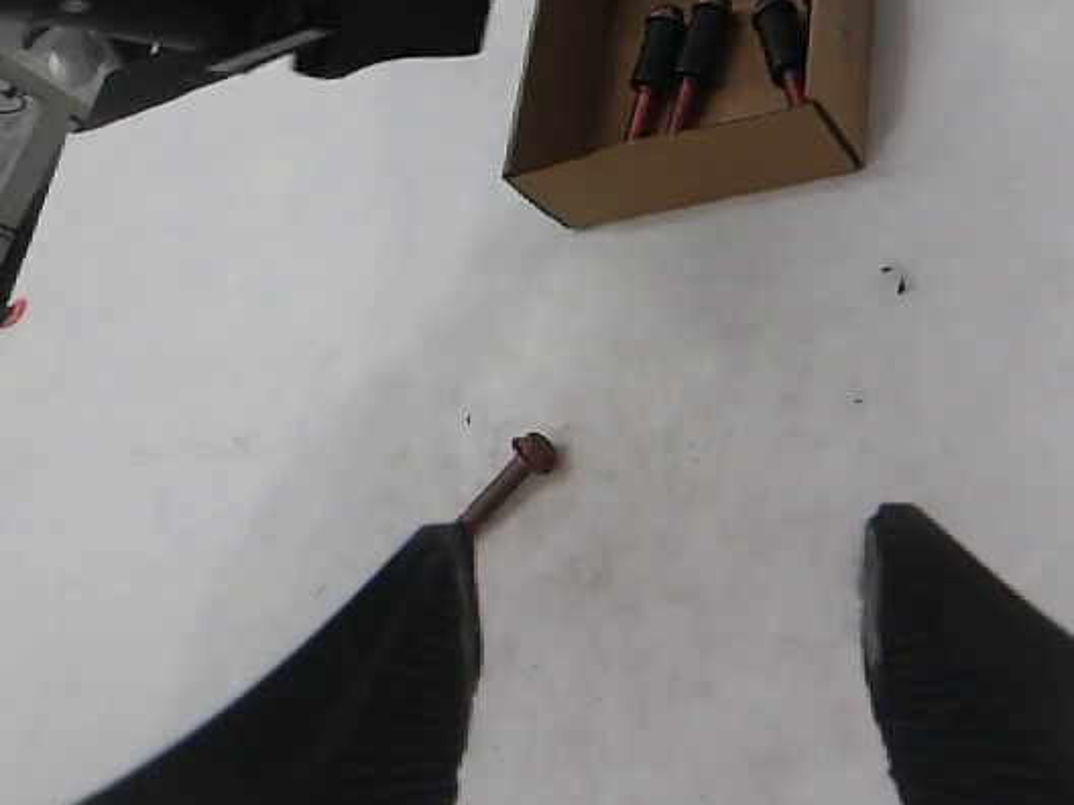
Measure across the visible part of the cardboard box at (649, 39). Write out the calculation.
True size ≈ 15.7 cm
Opposite edges: (531, 39), (869, 39)
Size in the image = 869 - 531 = 338 px
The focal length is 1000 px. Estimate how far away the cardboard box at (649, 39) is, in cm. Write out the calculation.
Distance = focal length × true size / size in the image = 1000 × 15.7 / 338 = 46.4 cm
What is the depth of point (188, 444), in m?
0.572
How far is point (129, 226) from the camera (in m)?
0.720
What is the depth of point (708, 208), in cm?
44.4
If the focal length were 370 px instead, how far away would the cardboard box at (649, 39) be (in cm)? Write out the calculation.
Distance = focal length × true size / size in the image = 370 × 15.7 / 338 = 17.2 cm
